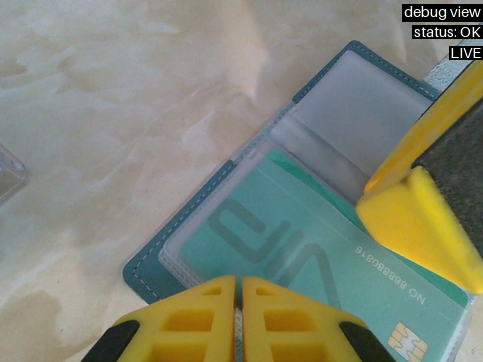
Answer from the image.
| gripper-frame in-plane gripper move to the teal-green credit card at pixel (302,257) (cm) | right 2.3 and up 0.1 |
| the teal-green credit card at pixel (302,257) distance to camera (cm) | 10.6 |
